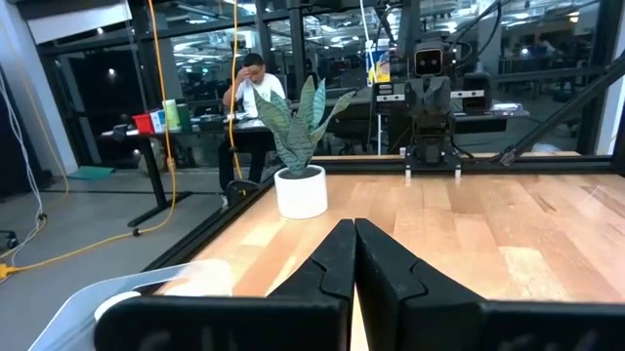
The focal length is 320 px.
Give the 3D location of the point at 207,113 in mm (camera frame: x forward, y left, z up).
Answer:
(2468, 845, 509)

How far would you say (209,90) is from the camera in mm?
3465

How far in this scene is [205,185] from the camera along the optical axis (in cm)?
332.6

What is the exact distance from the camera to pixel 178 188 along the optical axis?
131.43 inches

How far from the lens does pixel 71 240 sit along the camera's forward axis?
7.736 ft

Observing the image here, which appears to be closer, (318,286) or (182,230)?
(318,286)

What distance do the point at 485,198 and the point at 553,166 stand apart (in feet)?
0.69

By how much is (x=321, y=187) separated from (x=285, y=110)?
0.491ft

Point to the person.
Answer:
(252,83)

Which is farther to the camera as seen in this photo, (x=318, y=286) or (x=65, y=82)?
(x=65, y=82)

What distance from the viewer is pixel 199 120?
2254 mm

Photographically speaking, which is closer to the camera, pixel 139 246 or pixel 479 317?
pixel 479 317

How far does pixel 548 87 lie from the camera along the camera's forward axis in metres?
3.05

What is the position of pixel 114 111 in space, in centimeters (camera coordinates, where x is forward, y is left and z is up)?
(373.3, 239.1, 79.9)

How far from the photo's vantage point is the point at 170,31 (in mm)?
3378

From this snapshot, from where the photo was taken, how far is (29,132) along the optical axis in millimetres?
3485

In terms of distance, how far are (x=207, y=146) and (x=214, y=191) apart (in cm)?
75.8

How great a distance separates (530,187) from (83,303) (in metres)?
0.70
